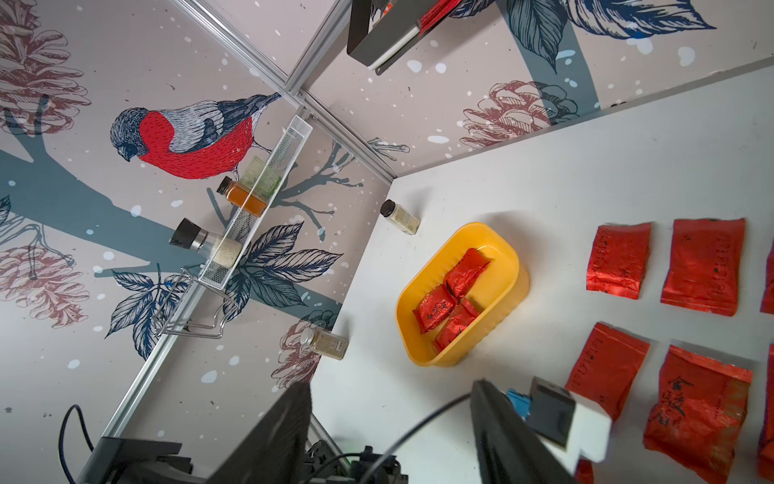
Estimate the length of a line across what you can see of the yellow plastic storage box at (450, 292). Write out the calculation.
Physical span ~ 16.7 cm
Endpoints: (424, 266), (489, 331)
Span in the image = sqrt((489 - 424)**2 + (331 - 266)**2) = 92 px
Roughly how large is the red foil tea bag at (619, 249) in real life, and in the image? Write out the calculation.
Physical span ~ 9.0 cm
Endpoints: (611, 294), (625, 225)
Span in the image = sqrt((625 - 611)**2 + (294 - 225)**2) = 70 px
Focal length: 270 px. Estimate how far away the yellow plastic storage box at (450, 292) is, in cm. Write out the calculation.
Depth = focal length * physical span / span in the image = 270 * 16.7 / 92 = 49.0 cm
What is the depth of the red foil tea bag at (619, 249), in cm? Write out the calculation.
Depth = focal length * physical span / span in the image = 270 * 9.0 / 70 = 34.7 cm
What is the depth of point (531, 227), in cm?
49.0
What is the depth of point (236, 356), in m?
0.732
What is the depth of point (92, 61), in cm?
58.1
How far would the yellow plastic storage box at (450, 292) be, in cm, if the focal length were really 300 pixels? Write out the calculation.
Depth = focal length * physical span / span in the image = 300 * 16.7 / 92 = 54.5 cm
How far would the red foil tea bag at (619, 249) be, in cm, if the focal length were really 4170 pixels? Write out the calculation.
Depth = focal length * physical span / span in the image = 4170 * 9.0 / 70 = 536.1 cm
